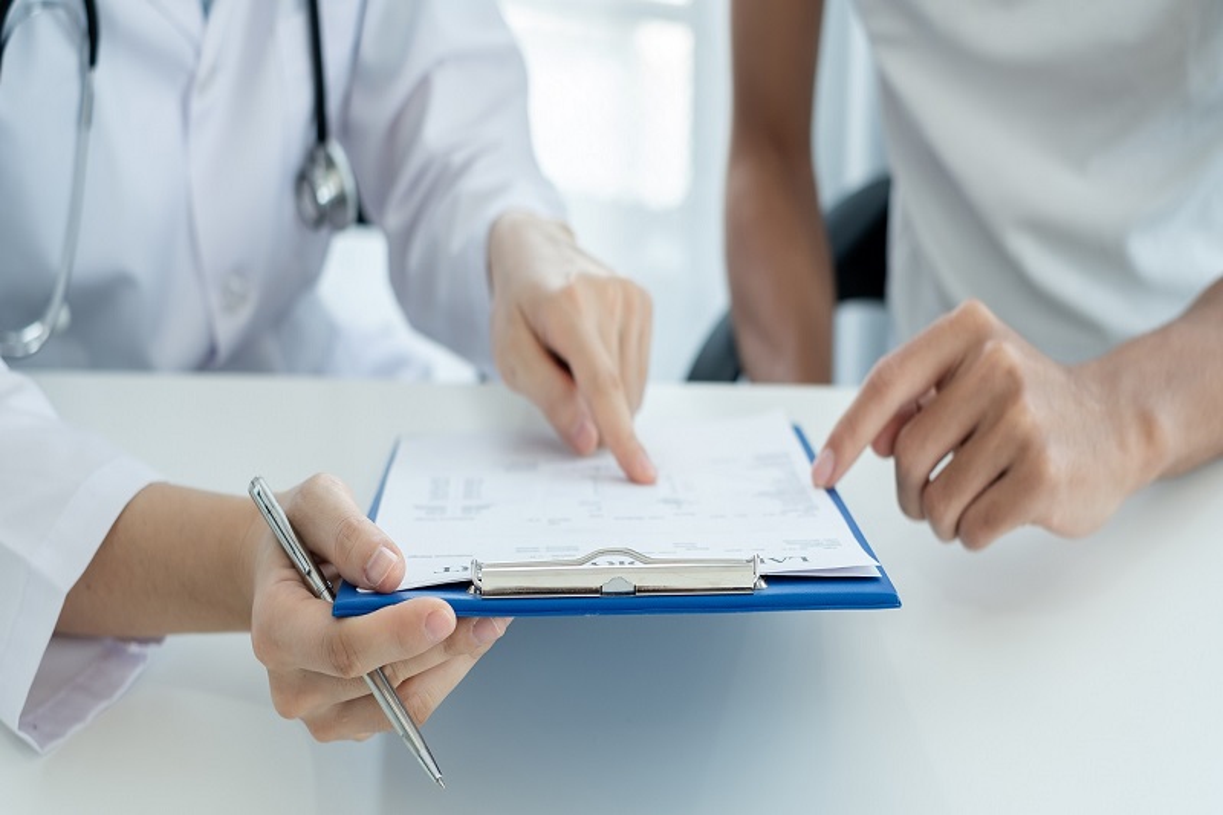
Query: How far into the scene is the white paper form at <610, 508>, counting from the camera?
Result: 89.1 cm or so.
Query: How far into the scene is the metal clip on clipboard at <615, 577>, counting from the camera?
Result: 73.4 cm or so.
Query: How far into the scene is the clipboard at <635, 586>, counting from the camera?
Result: 73.5 cm or so.
Query: How far into the scene is the blue clipboard at <648, 606>, counting from the camera?
Result: 73.3 cm or so.
Query: How far into the scene is the silver pen at <326, 592>, counting from the camera?
Result: 76.4 cm or so.
Query: Give the true size of the metal clip on clipboard at <615, 577> along its longest axis.
Result: 11.2 cm or so.
Query: Next, the distance between the clipboard at <635, 586> and the white paper form at <610, 508>.
Result: Just about 15.7 cm.
